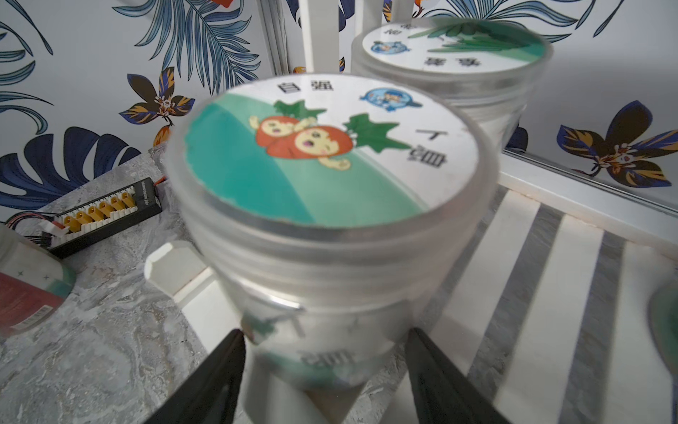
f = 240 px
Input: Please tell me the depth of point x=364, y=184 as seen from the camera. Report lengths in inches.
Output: About 2.3 inches.
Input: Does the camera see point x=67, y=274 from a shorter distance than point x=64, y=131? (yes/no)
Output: Yes.
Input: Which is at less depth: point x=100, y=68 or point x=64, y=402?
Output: Point x=64, y=402.
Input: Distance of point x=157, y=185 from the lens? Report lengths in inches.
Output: About 14.5 inches.
